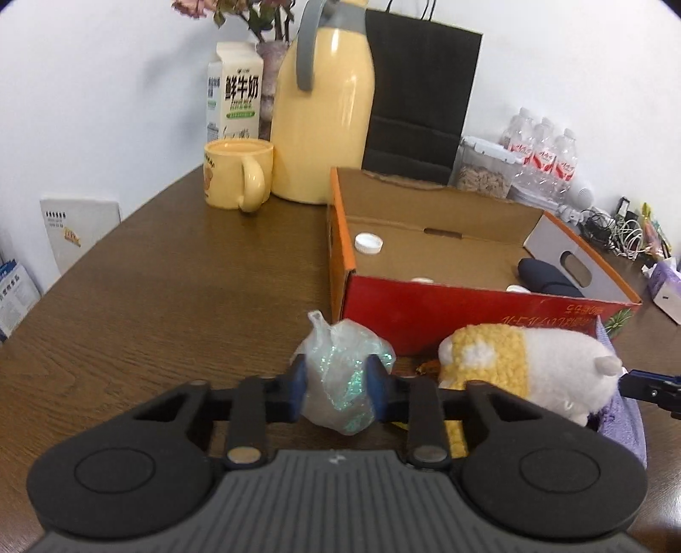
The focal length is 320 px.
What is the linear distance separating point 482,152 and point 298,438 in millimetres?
514

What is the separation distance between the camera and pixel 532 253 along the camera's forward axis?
0.413m

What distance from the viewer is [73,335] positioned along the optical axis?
7.35 inches

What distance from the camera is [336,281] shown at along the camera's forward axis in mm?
232

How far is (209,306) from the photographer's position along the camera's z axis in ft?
0.797

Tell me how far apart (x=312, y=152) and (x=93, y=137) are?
2.320 feet

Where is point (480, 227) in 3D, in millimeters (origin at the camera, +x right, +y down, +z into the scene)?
(202, -80, 414)

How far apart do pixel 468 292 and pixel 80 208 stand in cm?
105.9

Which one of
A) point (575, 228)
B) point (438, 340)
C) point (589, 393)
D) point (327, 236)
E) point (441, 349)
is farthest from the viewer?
point (575, 228)

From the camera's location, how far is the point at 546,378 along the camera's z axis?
142mm

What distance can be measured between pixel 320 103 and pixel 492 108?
41.8 cm

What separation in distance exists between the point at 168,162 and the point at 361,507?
812 mm

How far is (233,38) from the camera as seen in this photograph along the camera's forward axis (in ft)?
1.598

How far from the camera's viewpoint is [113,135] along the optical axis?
0.606 m

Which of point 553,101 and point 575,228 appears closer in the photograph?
point 553,101

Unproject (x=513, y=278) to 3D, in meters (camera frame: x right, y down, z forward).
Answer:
(0.219, -0.007, 0.353)

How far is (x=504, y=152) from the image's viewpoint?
1.550ft

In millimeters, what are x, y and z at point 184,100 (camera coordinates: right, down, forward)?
(-346, -413, 566)

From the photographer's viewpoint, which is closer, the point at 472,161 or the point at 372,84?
the point at 372,84

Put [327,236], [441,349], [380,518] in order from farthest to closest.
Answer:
[327,236], [441,349], [380,518]

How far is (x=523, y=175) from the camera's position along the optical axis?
0.559m

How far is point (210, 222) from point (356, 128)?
0.745 feet

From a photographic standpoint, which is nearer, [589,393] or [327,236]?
[589,393]
